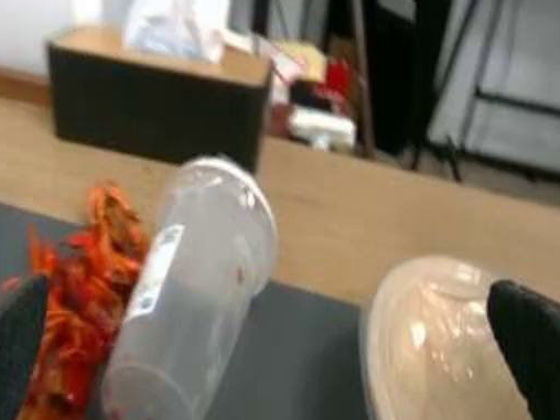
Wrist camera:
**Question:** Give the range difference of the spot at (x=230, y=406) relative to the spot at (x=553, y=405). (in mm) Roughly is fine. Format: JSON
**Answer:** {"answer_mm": 229}

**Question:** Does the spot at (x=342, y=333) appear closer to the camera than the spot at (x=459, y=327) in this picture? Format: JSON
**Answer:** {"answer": false}

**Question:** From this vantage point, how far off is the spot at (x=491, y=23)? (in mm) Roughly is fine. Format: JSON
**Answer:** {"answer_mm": 2460}

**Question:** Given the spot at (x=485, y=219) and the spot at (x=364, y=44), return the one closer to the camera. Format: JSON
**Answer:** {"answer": "spot at (x=485, y=219)"}

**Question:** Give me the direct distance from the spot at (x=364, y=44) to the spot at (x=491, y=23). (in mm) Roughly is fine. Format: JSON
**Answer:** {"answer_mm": 533}

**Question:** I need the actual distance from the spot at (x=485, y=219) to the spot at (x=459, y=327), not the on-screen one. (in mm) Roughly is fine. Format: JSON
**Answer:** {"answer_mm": 256}

